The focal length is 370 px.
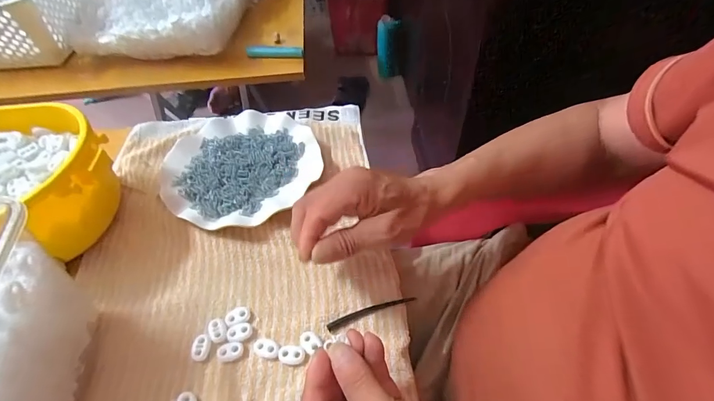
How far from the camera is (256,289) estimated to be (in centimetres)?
36.2

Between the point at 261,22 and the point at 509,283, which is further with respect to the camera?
the point at 261,22

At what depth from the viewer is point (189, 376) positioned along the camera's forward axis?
31.4cm

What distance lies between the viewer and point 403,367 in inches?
12.27

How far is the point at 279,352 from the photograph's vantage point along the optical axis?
12.58 inches

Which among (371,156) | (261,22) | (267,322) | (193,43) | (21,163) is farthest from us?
(371,156)

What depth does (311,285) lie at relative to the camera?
1.185 ft

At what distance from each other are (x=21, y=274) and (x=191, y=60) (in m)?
0.461

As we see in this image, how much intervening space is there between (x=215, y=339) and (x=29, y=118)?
1.051 feet

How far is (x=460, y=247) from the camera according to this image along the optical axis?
1.323 ft

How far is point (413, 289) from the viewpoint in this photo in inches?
15.60

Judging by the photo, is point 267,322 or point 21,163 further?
point 21,163

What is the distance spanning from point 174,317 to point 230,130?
0.245m

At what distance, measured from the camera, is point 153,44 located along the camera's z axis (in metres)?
0.602

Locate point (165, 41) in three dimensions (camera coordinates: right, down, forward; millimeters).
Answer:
(-307, -255, 596)

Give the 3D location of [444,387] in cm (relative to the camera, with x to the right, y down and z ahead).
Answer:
(8.1, 17.4, 34.5)

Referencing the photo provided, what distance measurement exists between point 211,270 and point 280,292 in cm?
7.9

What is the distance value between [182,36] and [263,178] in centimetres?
32.5

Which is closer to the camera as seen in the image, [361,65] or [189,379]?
[189,379]

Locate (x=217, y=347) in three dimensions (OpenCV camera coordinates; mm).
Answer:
(-124, 130, 328)

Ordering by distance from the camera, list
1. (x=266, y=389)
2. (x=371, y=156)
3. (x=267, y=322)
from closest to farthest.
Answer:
(x=266, y=389)
(x=267, y=322)
(x=371, y=156)

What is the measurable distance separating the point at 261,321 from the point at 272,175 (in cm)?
17.2

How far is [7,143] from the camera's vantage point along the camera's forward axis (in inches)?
15.46
